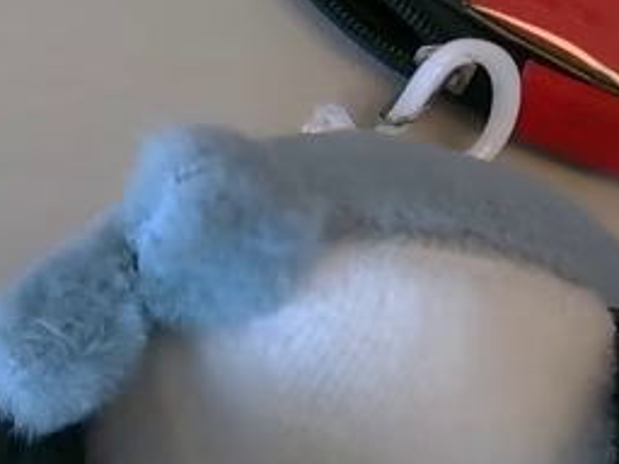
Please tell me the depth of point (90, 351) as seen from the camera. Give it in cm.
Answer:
Estimated at 9.8 cm.
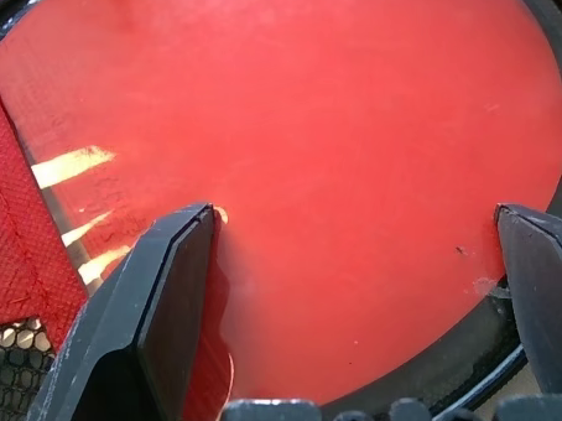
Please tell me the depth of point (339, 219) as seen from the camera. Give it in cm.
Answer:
Estimated at 12.0 cm.
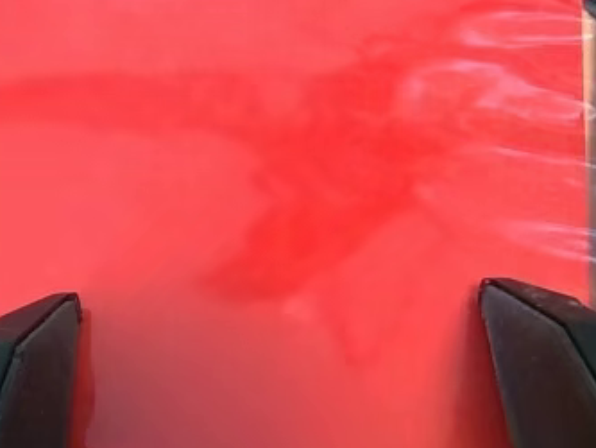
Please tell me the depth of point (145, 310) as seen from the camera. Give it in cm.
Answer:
Estimated at 12.3 cm.
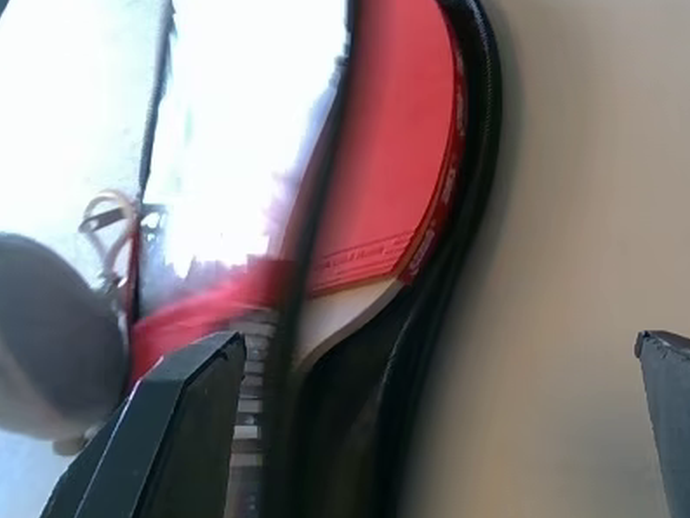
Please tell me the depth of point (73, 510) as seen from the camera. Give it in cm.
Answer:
Estimated at 7.9 cm.
